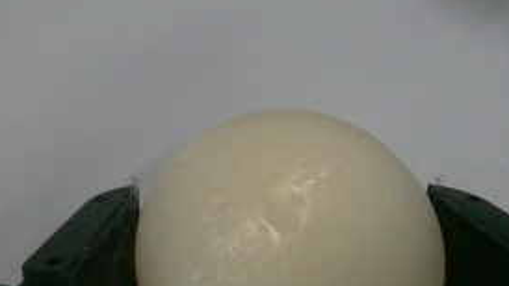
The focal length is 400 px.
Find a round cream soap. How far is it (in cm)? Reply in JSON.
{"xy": [290, 253], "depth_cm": 7.1}
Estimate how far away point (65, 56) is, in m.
0.148
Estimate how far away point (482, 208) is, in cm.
8.3
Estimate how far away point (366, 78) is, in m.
0.145
